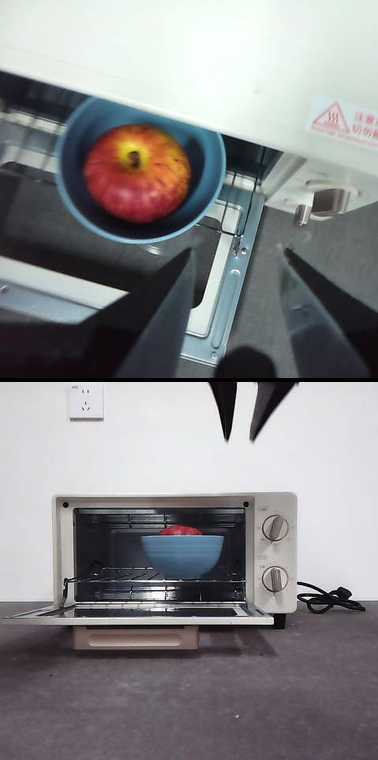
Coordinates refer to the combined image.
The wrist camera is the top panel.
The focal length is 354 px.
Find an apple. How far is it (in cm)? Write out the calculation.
Position in the image: (137, 174)
Edge pixels: (94, 144), (181, 202)
Size in pixels = √((181 − 94)² + (202 − 144)²) = 105 px
Physical size ≈ 7.3 cm
Distance = focal length × physical size ÷ size in pixels = 354 × 7.3 ÷ 105 = 24.6 cm
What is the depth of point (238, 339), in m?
0.369
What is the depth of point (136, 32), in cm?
20.1
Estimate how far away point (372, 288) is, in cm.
39.0
